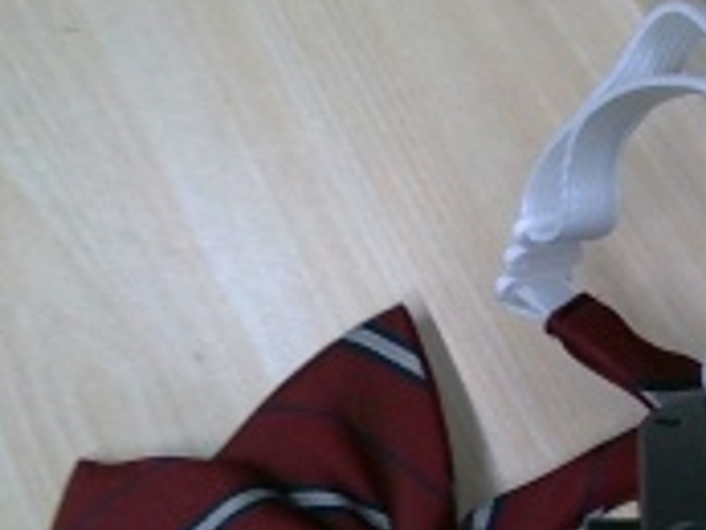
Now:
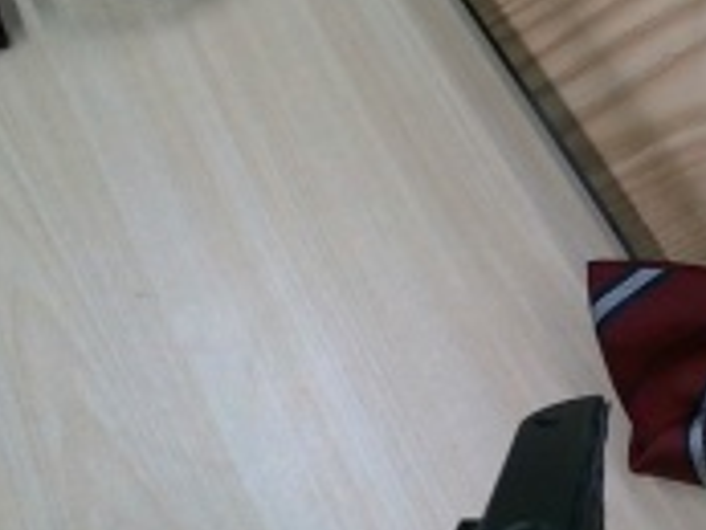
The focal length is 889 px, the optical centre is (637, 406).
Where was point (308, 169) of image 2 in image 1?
out of view
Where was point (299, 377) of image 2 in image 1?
[285, 139]
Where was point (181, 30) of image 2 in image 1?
out of view
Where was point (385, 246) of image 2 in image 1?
out of view
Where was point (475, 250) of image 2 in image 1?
out of view
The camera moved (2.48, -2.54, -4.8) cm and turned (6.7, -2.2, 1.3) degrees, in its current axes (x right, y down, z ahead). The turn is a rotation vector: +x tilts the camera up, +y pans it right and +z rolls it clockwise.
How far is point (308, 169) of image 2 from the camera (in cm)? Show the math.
Match in image 1: out of view, so can't triangulate
Depth by eye ≈ 26.1 cm
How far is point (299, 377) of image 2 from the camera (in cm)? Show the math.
Match in image 1: (285, 139)
Lens distortion: small
With the camera's turn undone = (285, 139) rotated by (-6.7, 2.2, -1.3) degrees = (328, 259)
Parallax in y = 259 − 377 = -118 px
Pixels from centre = 259 − 406 = -147 px
Depth = (focal length × move down − pixels from centre × move ahead) / parallax = (889 × (-2.54) − (-147) × (-4.8)) / (-118) = (-2258.06 − 705.6) / (-118) = -2963.66 / (-118) = 25.1 cm
